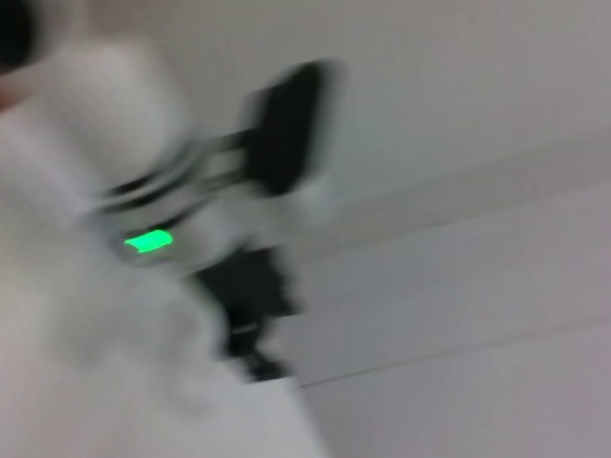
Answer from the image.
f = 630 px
Prompt: At what distance from the camera does point (x=418, y=237) appear? [cm] Answer in JSON.
Response: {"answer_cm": 86.0}

Prompt: What depth would a depth sensor at the camera report for point (x=416, y=453)? [cm] Answer in JSON.
Response: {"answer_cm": 71.1}

Prompt: Please tell me the depth of point (x=481, y=157) as seen from the camera. [cm] Answer in JSON.
Response: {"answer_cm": 83.0}

Prompt: Identify the one closer to the camera: point (x=599, y=65) or point (x=320, y=257). Answer in JSON.
Response: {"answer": "point (x=599, y=65)"}

Prompt: Estimate the distance from the camera to point (x=431, y=125). [cm] Answer in JSON.
Response: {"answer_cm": 78.7}

Prompt: Along the viewing direction, how far away is point (x=604, y=424)? [cm] Answer in JSON.
Response: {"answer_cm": 67.8}

Prompt: How far apart are point (x=320, y=257) and point (x=599, y=65) in real space, point to point? [cm] Answer in JSON.
Response: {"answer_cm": 41.6}

